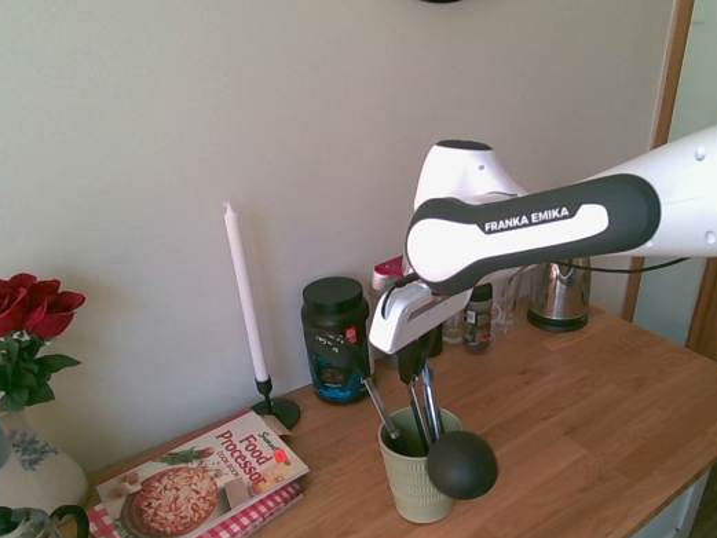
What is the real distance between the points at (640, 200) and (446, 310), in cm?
37.8
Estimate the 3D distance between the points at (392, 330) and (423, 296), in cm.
6.1
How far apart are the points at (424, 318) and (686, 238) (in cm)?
35.9
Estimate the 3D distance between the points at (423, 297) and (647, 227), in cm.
31.8
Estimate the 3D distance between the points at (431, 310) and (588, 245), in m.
0.31
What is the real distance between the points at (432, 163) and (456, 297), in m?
0.21
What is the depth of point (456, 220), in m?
0.52
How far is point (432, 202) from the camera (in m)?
0.55
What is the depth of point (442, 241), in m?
0.53
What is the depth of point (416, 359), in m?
0.78
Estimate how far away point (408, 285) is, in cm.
67.7
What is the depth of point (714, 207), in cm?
41.7
